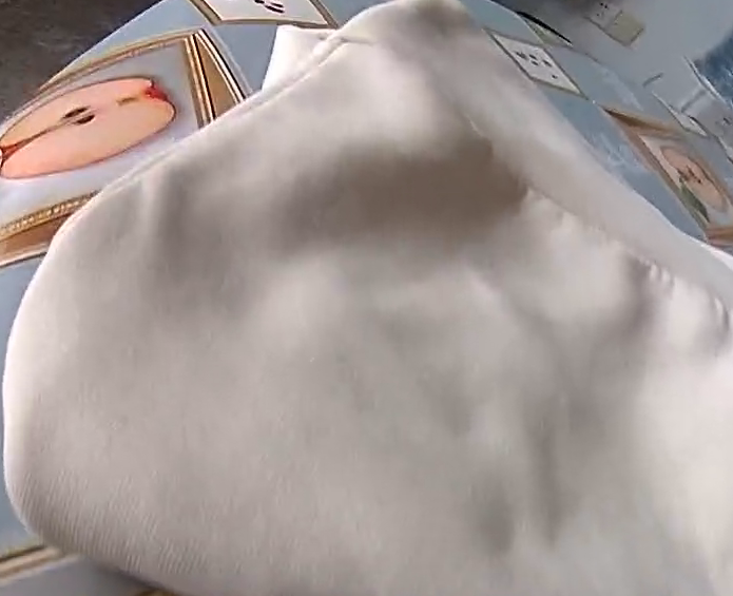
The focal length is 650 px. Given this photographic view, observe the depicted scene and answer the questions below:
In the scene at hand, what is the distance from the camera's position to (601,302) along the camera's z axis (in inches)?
7.40

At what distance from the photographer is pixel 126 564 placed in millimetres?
95

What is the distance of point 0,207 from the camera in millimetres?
167

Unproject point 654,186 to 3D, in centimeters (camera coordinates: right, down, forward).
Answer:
(17.8, -7.9, 38.4)

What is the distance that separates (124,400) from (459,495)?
0.063 m

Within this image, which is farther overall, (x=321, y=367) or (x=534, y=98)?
(x=534, y=98)

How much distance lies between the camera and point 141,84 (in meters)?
0.223

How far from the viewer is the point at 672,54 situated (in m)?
1.731

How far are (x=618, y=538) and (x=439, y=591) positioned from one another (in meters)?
0.056

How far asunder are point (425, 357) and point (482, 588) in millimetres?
52

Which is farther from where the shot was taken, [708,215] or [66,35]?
[66,35]

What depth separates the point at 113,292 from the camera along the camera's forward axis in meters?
0.113

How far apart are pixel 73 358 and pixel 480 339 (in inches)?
3.64

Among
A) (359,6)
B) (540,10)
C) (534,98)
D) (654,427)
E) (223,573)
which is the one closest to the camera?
(223,573)

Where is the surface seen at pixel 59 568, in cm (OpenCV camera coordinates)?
(-6.0, 4.5, 10.4)

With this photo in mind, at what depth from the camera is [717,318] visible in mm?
200

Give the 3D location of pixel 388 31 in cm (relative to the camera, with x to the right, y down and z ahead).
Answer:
(0.4, -9.0, 20.5)

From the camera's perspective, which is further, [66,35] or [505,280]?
[66,35]

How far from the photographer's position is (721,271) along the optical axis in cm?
22.7

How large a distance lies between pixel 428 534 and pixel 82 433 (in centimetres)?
6.2

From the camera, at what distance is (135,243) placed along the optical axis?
12.2 cm

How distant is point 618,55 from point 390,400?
77.47 inches

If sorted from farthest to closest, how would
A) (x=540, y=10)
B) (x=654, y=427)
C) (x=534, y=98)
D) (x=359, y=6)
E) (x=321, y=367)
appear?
(x=540, y=10)
(x=359, y=6)
(x=534, y=98)
(x=654, y=427)
(x=321, y=367)
